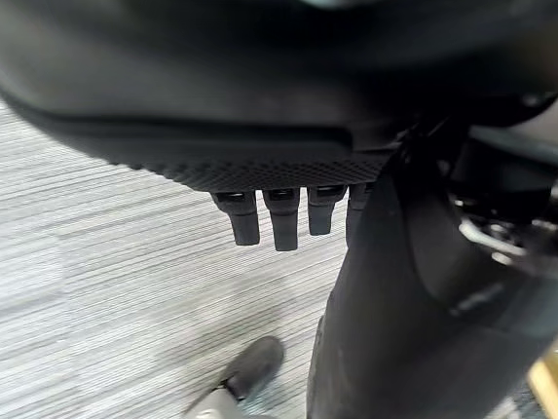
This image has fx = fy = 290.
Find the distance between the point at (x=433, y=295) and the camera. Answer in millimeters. 54 millimeters
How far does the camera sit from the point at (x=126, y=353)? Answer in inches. 20.8 inches
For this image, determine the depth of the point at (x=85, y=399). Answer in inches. 20.0 inches
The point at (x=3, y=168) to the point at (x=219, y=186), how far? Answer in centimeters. 68.9 centimeters
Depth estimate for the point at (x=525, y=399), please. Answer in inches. 20.9 inches
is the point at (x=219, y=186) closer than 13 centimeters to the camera yes
